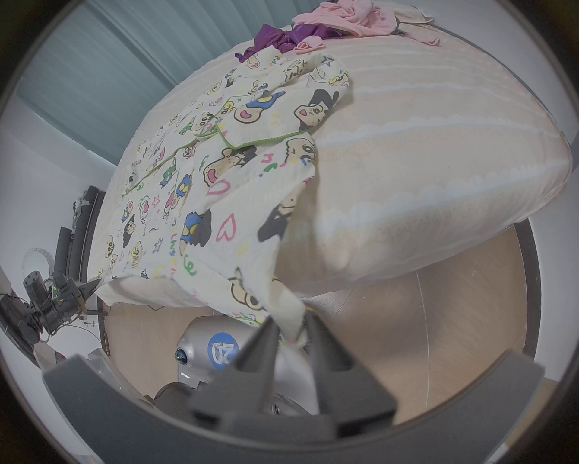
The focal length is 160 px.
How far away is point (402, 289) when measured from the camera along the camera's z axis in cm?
41.4

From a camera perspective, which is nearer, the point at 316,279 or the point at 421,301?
the point at 316,279

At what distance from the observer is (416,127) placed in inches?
4.21

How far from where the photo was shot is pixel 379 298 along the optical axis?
433 mm

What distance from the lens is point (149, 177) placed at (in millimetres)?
240

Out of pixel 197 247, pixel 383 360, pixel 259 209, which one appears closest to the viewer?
pixel 259 209

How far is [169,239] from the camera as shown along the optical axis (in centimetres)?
15.8

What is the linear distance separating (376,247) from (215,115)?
0.30 m

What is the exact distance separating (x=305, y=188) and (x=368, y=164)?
56mm

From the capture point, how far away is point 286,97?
0.13 metres

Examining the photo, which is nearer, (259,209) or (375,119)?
(259,209)

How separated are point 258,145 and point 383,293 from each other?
1.714 feet

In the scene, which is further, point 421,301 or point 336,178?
point 421,301

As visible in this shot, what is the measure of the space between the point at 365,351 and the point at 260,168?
57.6 cm

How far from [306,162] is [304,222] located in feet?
0.15

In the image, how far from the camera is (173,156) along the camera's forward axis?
0.729 feet

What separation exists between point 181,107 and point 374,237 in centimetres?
63.5

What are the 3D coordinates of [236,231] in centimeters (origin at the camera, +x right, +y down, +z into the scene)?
(-3.7, 0.0, 10.6)

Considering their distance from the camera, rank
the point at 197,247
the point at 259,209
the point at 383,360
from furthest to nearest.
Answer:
the point at 383,360
the point at 197,247
the point at 259,209

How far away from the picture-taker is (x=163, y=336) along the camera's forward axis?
26.29 inches

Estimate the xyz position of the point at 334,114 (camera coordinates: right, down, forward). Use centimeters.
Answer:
(4.8, -12.5, 13.8)

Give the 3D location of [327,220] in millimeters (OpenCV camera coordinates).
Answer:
(29, -9, 114)

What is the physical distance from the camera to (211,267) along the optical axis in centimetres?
11.5
